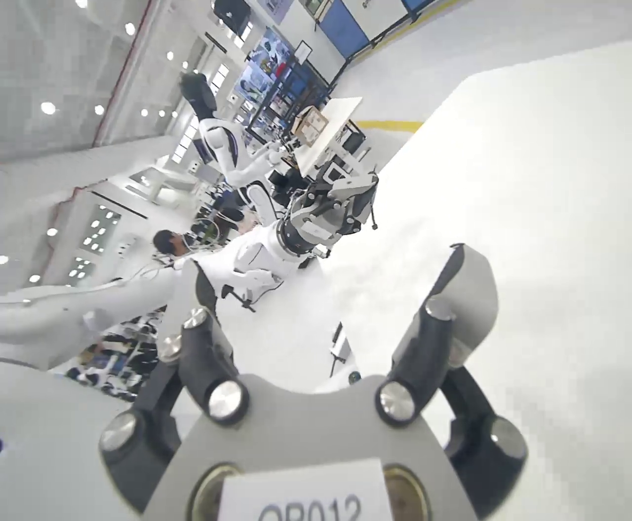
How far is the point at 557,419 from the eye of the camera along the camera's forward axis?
7.55 inches

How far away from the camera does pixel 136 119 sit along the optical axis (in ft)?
14.80

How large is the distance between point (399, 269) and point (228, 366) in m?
0.38

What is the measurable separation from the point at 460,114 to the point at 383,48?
3968 mm

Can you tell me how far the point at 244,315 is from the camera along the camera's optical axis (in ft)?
9.25

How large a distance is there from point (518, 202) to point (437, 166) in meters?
0.19

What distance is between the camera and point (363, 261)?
19.11 inches

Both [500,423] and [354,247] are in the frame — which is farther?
[354,247]

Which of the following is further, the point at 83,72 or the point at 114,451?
the point at 83,72

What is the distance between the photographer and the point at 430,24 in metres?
2.40

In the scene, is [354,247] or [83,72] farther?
[83,72]

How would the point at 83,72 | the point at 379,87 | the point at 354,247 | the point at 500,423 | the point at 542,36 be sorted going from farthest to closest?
1. the point at 83,72
2. the point at 379,87
3. the point at 542,36
4. the point at 354,247
5. the point at 500,423

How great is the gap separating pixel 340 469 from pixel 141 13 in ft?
20.26

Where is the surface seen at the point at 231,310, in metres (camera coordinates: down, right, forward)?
(0.932, -1.309, 3.303)

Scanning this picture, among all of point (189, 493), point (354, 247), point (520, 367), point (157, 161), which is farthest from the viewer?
point (157, 161)

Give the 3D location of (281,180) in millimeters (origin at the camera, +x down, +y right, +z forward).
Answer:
(-896, -498, 2957)

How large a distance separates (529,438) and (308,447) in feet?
0.90

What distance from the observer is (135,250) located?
179.01 inches

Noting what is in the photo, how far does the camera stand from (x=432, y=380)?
0.212 feet

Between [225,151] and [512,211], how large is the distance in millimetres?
1504

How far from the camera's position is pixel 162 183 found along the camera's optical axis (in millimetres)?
4669

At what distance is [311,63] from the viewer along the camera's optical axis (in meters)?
4.31

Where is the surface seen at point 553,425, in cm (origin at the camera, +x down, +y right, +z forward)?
(15.4, 20.3, 19.2)
